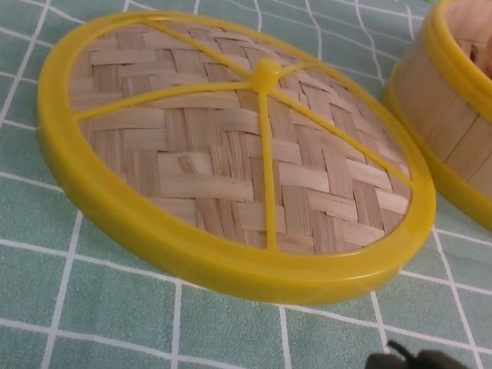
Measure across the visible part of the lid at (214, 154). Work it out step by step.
Real span ≈ 20.6 cm
Edges: (37, 95), (430, 226)
Apparent span = √((430 − 37)² + (226 − 95)²) = 414 px
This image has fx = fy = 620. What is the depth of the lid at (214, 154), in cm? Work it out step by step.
Depth = focal length × real span ÷ apparent span = 620 × 20.6 ÷ 414 = 30.9 cm
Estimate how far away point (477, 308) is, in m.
0.310
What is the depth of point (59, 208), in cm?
27.8
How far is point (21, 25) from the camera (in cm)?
37.5
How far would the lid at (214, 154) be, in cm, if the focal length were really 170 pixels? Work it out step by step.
Depth = focal length × real span ÷ apparent span = 170 × 20.6 ÷ 414 = 8.5 cm
